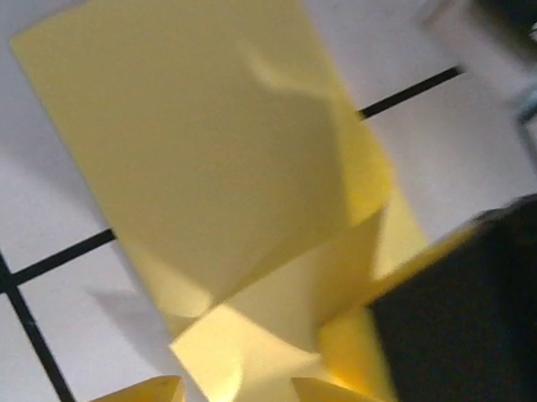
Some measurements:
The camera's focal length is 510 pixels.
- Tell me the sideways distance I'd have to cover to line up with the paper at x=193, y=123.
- 0.013 metres to the left
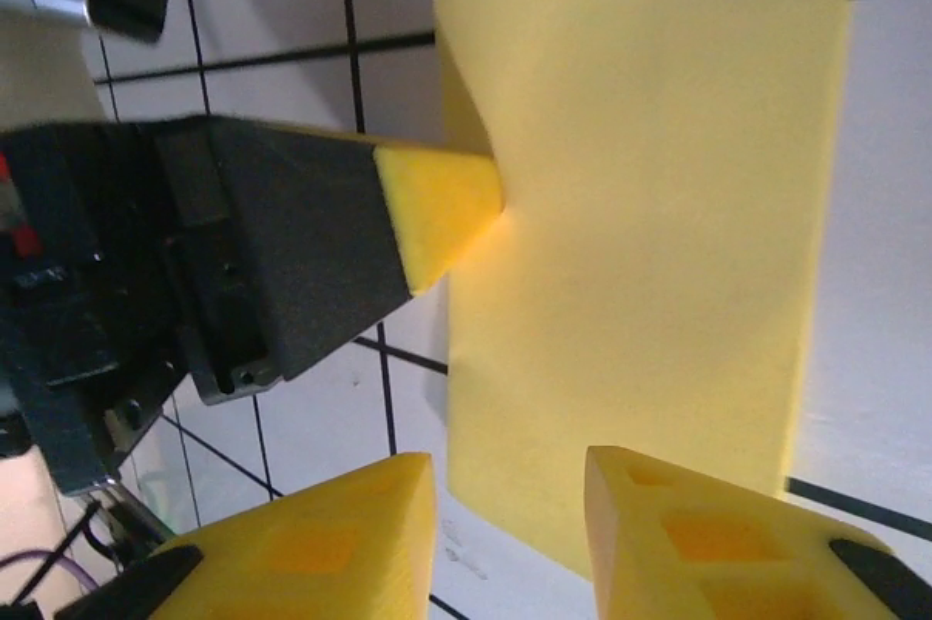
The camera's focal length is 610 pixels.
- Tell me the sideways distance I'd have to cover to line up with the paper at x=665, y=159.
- 0.035 metres to the right
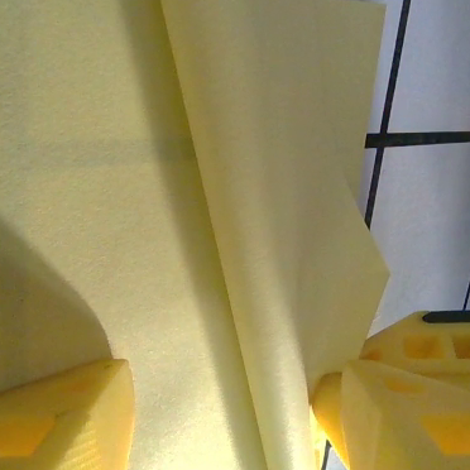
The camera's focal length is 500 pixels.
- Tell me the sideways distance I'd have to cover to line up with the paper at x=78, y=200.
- 0.025 metres to the left
